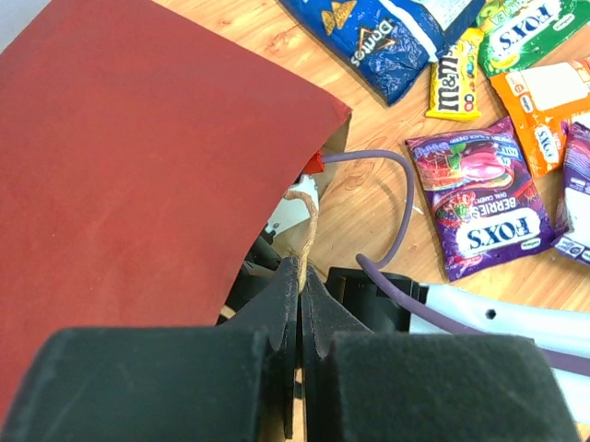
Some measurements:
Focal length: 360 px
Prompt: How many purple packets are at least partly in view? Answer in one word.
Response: Two

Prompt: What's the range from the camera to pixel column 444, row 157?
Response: 396 millimetres

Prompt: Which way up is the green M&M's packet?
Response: The M&M's packet is yellow, not green.

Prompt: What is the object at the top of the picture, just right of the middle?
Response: It is a blue bag of Doritos.

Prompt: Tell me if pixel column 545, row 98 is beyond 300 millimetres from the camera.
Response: Yes

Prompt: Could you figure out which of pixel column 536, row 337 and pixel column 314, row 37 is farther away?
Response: Pixel column 314, row 37

